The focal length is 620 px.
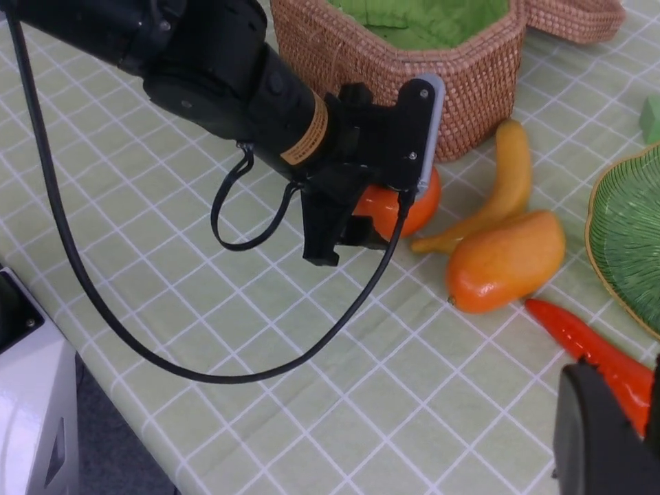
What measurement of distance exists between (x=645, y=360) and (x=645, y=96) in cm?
32.6

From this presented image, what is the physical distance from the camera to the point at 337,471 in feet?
1.52

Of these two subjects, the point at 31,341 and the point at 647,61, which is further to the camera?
the point at 647,61

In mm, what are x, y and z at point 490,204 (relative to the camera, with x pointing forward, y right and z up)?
(559, 146, 39)

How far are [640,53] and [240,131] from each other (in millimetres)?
550

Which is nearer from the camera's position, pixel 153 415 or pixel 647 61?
pixel 153 415

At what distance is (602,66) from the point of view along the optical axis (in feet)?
2.29

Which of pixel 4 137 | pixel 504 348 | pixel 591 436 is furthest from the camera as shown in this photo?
pixel 4 137

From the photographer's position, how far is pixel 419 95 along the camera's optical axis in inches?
16.40

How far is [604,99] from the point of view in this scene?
66.8 centimetres

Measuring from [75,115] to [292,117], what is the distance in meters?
0.46

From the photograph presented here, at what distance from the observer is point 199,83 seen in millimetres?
340

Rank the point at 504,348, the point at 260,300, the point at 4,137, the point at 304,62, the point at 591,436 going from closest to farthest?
1. the point at 591,436
2. the point at 504,348
3. the point at 260,300
4. the point at 304,62
5. the point at 4,137

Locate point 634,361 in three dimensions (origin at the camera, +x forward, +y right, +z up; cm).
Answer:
(45.1, 22.8, -8.6)

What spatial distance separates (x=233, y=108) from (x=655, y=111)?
45.4cm

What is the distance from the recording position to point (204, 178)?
2.182 ft

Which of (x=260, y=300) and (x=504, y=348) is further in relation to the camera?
(x=260, y=300)

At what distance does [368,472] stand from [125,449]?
975mm

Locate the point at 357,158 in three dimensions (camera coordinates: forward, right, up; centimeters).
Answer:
(43.1, 1.9, 6.1)

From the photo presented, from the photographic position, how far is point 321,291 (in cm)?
55.9

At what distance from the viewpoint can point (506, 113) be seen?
63.6 centimetres

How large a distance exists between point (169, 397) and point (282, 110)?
10.51 inches

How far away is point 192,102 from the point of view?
35.0 centimetres
